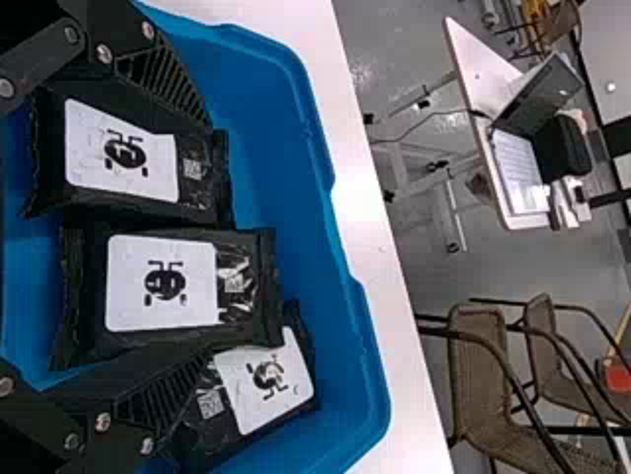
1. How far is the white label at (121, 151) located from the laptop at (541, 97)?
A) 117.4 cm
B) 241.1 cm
A) 117.4 cm
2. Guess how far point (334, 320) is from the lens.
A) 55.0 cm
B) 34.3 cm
B) 34.3 cm
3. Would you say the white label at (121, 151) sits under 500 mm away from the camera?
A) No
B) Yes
B) Yes
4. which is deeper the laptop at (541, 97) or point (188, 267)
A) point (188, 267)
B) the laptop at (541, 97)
B) the laptop at (541, 97)
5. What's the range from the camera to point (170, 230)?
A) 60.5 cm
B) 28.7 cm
B) 28.7 cm
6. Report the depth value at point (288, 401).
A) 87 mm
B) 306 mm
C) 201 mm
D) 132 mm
B) 306 mm
